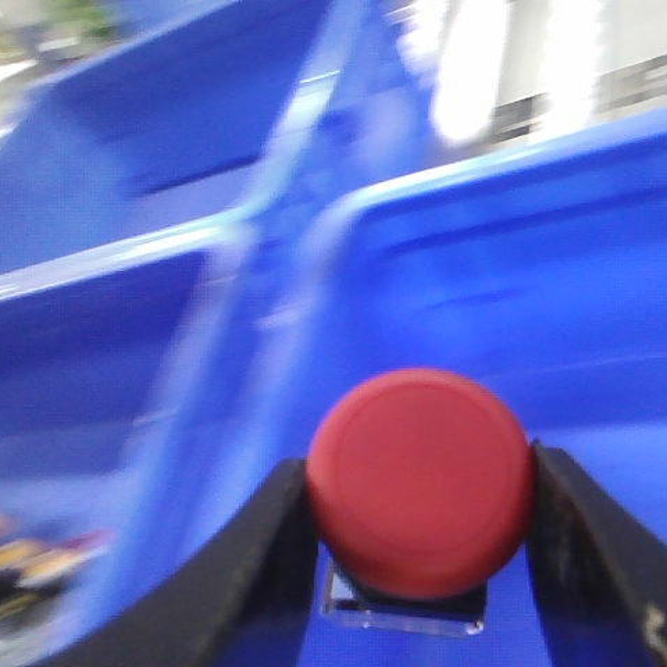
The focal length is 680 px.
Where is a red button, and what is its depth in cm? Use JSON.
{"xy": [420, 466], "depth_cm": 11.1}
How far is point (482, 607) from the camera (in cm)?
11.8
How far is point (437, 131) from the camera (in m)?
0.636
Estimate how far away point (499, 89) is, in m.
0.686
